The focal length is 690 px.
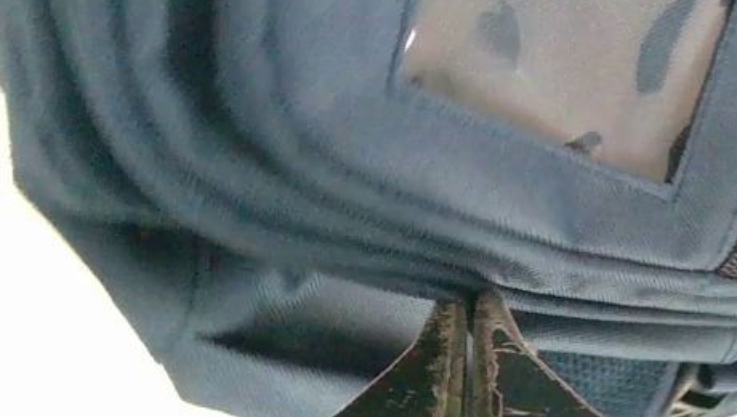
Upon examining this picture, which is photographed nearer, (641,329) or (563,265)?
(563,265)

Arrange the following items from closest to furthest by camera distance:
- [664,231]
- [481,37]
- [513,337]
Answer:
[513,337], [481,37], [664,231]

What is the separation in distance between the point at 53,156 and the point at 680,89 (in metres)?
0.131

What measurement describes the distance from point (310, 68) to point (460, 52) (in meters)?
0.032

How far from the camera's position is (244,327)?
14.7 cm

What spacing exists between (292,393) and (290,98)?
66 millimetres

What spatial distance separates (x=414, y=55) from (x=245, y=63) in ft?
0.104

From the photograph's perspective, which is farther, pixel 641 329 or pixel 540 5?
pixel 641 329

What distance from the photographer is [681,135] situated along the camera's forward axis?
0.159m

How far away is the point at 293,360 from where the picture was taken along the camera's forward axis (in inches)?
5.88

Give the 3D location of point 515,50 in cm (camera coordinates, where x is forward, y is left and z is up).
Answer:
(14.0, -3.0, 3.3)

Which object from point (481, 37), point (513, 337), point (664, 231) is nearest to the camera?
point (513, 337)

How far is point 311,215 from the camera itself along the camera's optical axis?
5.38 inches

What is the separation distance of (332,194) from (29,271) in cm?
7.6

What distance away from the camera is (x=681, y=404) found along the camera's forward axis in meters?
0.210

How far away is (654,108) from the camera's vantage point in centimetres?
15.5

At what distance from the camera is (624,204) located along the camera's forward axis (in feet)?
0.518

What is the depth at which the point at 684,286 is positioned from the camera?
170 mm

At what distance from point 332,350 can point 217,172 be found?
47mm

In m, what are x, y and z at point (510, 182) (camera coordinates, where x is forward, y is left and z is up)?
(0.144, -0.030, 0.006)

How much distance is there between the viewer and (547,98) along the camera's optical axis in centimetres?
14.6

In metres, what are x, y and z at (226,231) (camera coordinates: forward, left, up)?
(0.135, 0.026, -0.004)
